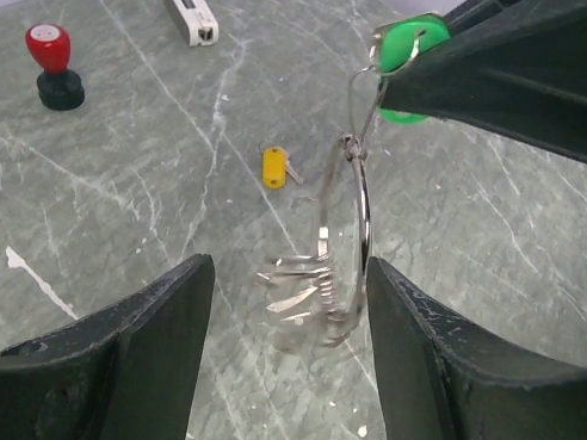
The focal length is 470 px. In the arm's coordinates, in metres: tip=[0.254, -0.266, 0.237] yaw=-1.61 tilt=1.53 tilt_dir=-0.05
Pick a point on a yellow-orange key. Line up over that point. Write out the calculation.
Yellow-orange key: at (273, 157)
Where the gripper would land: (246, 433)
Offset right in the image ≈ 0.003 m
Offset up in the image ≈ 0.252 m
Image right, in the arm's axes = (cos(yaw), sin(yaw)) = (cos(-1.61), sin(-1.61)) = (-0.039, -0.999)
Image up, in the arm's axes = (-sin(yaw), cos(yaw)) = (0.999, -0.039)
Move = offset right × image right + offset up × image up = 0.003 × (-0.039, -0.999) + 0.252 × (0.999, -0.039) = (0.252, -0.013) m
Goal = tip + move = (0.254, -0.266) + (0.252, -0.013) = (0.506, -0.279) m
Distance to move = √(0.252² + (-0.013)²) = 0.252 m
Lined up before moving (within 0.02 m)? 0.252 ≥ 0.02, so no
